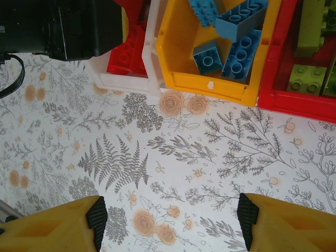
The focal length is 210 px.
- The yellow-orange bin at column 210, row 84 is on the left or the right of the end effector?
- right
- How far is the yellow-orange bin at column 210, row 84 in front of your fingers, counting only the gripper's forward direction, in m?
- 0.17m
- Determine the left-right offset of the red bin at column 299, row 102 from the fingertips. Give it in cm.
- 13cm to the right
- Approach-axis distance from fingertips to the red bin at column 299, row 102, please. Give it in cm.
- 13cm
